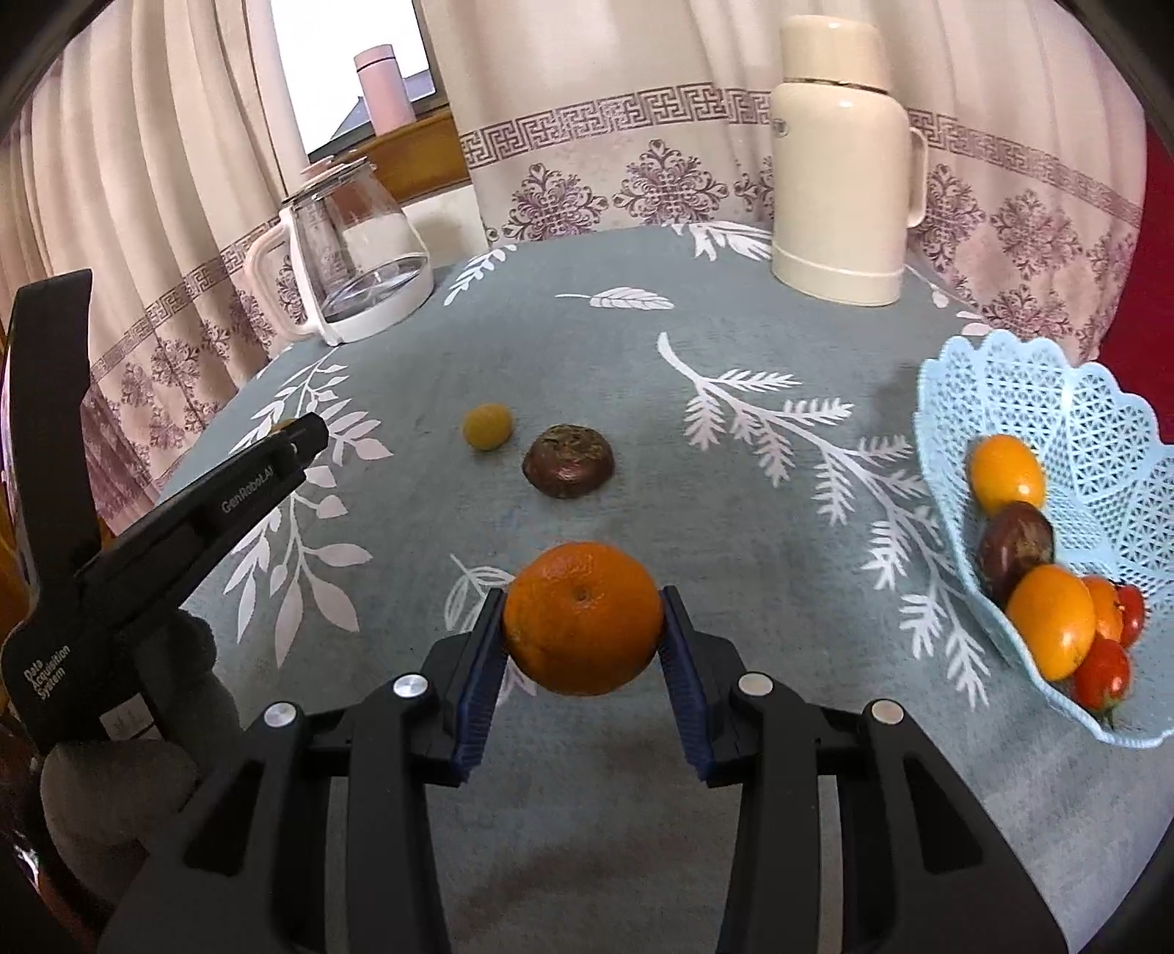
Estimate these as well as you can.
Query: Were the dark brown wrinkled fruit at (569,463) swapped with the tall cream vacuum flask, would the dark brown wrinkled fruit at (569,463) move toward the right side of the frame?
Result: yes
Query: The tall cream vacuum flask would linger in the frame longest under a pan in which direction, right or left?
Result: right
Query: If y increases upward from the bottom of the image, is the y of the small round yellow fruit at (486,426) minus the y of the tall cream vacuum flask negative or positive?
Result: negative
